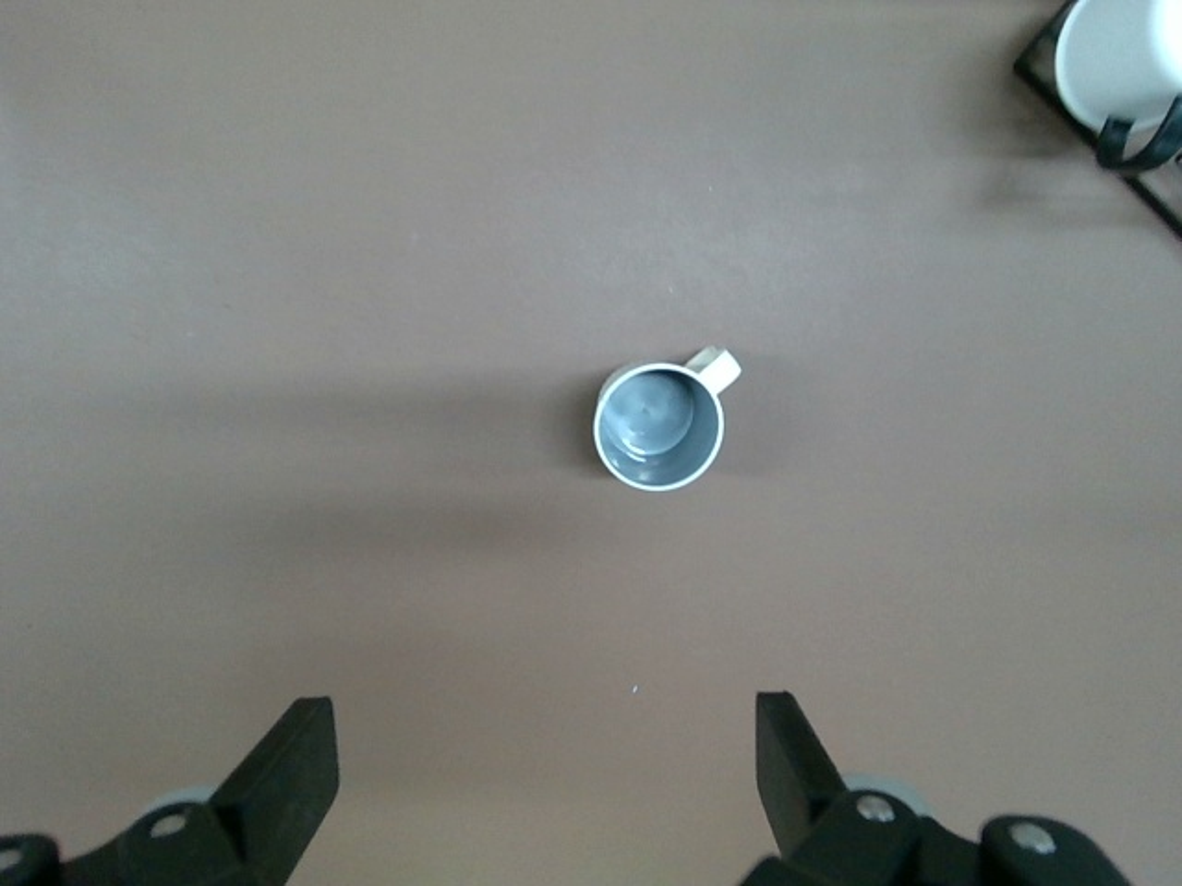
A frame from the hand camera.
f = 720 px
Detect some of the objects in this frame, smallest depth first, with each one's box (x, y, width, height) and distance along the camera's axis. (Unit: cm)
1. white mug: [1055, 0, 127, 172]; 41.3 cm
2. black metal frame: [1014, 0, 168, 238]; 49.4 cm
3. white mug: [593, 347, 148, 144]; 54.3 cm

